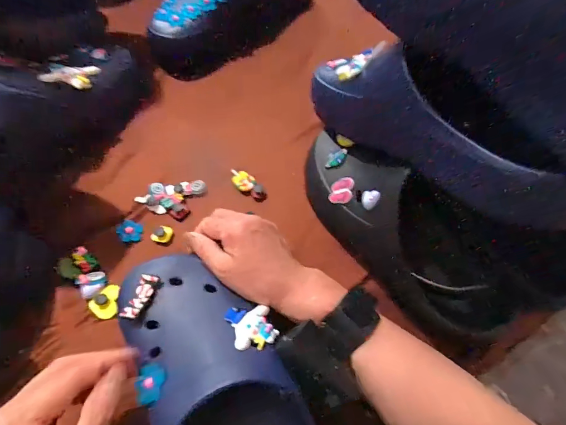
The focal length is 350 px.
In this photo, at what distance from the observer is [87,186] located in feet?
1.39

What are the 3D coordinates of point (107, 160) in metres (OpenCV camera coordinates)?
(-0.213, -0.063, 0.448)

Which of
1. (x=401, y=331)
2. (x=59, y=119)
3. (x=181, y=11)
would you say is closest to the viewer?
(x=401, y=331)

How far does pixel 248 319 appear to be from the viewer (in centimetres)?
28.6

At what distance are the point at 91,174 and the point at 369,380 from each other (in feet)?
1.25

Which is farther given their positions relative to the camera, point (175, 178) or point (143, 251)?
point (175, 178)

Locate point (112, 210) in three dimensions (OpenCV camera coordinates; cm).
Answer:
(-18.9, -0.2, 41.0)

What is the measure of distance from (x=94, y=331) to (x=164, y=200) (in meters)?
0.15

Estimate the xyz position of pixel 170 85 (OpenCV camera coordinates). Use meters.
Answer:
(-0.162, -0.184, 0.521)

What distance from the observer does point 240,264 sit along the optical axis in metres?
0.31

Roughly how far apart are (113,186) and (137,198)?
0.115ft

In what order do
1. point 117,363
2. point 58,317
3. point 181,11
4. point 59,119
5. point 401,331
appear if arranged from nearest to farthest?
point 117,363, point 401,331, point 58,317, point 59,119, point 181,11

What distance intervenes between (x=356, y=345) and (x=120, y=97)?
420 mm

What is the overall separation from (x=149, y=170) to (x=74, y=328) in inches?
7.44

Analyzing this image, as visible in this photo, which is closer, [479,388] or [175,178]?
[479,388]

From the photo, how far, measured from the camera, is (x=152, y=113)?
0.49m

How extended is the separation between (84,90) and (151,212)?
0.570 ft

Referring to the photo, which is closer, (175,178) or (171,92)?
(175,178)

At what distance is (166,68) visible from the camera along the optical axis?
1.734 feet

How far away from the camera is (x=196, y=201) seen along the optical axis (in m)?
0.42

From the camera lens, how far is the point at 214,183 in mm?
431

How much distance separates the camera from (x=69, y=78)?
43.0cm

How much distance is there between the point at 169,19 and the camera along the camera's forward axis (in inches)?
19.66
